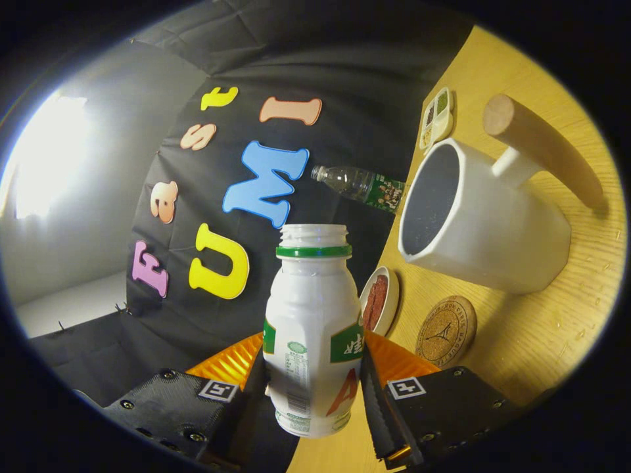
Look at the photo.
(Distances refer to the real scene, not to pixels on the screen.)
- straight-line distance point (481, 324) to point (167, 290): 1.210 metres
- point (416, 350) distance from lens: 0.151 metres
- camera depth of point (177, 232): 0.905 metres
- point (481, 324) vs point (152, 197) nearer: Point (481, 324)
- point (430, 169) observed depth: 0.112 metres
- farther object (point (376, 286) | point (167, 290)): Point (167, 290)
- point (430, 169) ↔ point (376, 286) distance: 0.280 metres
